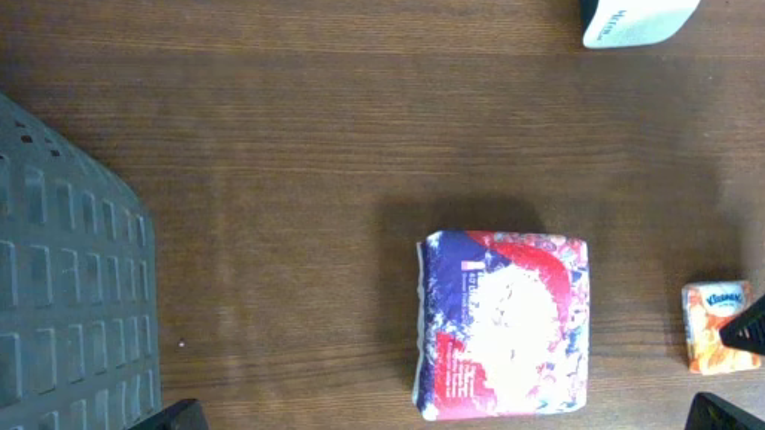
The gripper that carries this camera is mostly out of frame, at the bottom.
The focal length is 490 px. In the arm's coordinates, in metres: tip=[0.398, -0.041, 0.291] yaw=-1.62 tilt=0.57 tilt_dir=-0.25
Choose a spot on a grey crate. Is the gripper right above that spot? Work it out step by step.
Grey crate: at (67, 383)
Going straight down, the gripper lands at: (402, 332)
Offset right in the image: about -0.163 m
Offset up in the image: about -0.016 m
Image right, in the arm's axes = (cos(yaw), sin(yaw)) = (cos(-1.62), sin(-1.62)) = (-0.049, -0.999)
Image up, in the arm's axes = (-sin(yaw), cos(yaw)) = (0.999, -0.049)
Move = offset right * image right + offset up * image up = -0.163 * (-0.049, -0.999) + (-0.016) * (0.999, -0.049) = (-0.008, 0.164) m
New position = tip + move = (0.398, -0.041) + (-0.008, 0.164) = (0.390, 0.123) m
Distance to move = sqrt((-0.008)^2 + 0.164^2) = 0.164 m
Lined up (within 0.02 m)? 0.164 >= 0.02, so no
